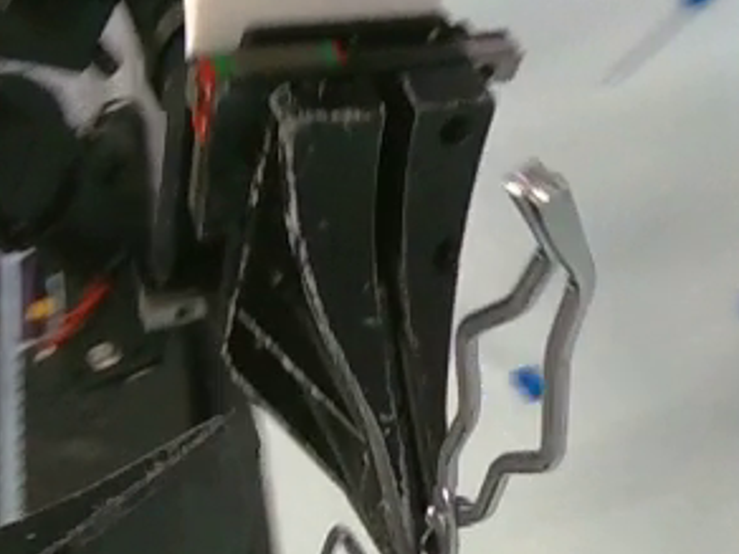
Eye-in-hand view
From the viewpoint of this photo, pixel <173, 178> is 24.7 cm away.
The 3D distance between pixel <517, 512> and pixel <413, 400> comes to 25.9 cm.
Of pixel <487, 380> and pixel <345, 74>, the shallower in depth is pixel <345, 74>.
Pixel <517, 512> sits 48.0 cm from the camera.
